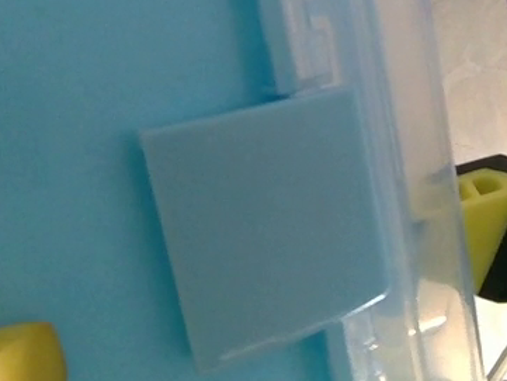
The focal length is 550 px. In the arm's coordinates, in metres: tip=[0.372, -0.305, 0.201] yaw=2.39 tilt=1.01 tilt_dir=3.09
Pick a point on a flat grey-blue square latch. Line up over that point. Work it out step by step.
Flat grey-blue square latch: pixel (264, 220)
Where the gripper would land: (241, 333)
Gap right in the image ≈ 0.002 m
Gap up in the image ≈ 0.023 m
Image right, in the arm's axes = (cos(yaw), sin(yaw)) = (cos(2.39), sin(2.39)) = (-0.731, 0.683)
Image up, in the arm's axes = (-sin(yaw), cos(yaw)) = (-0.683, -0.731)
Move = gap right · image right + gap up · image up = 0.002 · (-0.731, 0.683) + 0.023 · (-0.683, -0.731) = (-0.017, -0.015) m
Target = tip + move = (0.372, -0.305) + (-0.017, -0.015) = (0.355, -0.320) m
Distance to move = √((-0.017)² + (-0.015)²) = 0.023 m
Lined up to begin with (within 0.02 m)? 0.023 ≥ 0.02, so no
